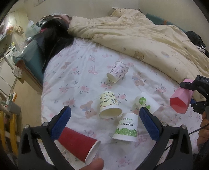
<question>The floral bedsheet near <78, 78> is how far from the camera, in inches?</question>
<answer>13.8</answer>
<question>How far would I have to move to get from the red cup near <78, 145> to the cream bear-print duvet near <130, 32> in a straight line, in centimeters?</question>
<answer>69.4</answer>
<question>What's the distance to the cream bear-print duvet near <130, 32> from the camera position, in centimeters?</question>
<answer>50.2</answer>
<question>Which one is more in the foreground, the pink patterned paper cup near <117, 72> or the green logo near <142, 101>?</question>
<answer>green logo</answer>
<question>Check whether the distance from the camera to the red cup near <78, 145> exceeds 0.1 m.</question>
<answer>Yes</answer>
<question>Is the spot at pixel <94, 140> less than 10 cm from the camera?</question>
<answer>No</answer>
